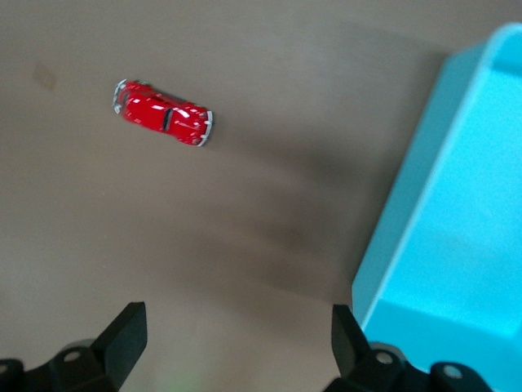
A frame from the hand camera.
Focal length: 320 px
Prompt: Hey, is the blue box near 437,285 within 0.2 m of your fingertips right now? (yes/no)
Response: no

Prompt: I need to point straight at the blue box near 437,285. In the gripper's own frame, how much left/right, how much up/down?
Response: right: 0.236 m, down: 0.080 m

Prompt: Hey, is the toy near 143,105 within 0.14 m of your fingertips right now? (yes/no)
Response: no

